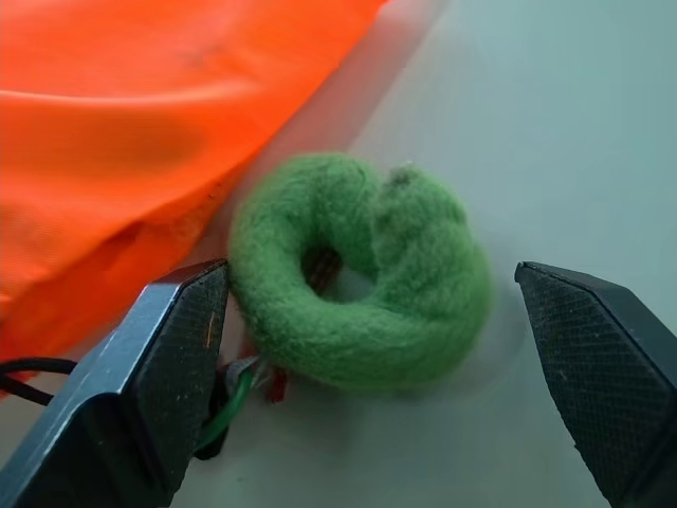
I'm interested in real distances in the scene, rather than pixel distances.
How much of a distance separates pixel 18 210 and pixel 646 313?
0.420 feet

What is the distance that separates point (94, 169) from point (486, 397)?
10.4 cm

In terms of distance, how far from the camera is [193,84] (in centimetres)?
11.9

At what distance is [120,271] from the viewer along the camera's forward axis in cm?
10.2

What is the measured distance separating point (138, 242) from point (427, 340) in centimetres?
7.3

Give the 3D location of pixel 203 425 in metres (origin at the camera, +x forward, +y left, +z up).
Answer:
(0.095, 0.029, -0.039)

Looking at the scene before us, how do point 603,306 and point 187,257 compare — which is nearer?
point 603,306

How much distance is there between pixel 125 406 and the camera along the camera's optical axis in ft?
0.19

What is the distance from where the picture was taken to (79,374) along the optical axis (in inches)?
2.38

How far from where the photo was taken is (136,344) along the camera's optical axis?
2.49 inches

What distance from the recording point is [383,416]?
98 millimetres

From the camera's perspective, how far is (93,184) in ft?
0.31

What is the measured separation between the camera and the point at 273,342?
0.09 m

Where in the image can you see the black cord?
[40,364]

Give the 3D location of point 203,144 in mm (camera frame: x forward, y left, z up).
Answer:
(106, 33, 28)

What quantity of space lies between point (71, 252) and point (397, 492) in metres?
0.09

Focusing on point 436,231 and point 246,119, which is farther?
point 246,119
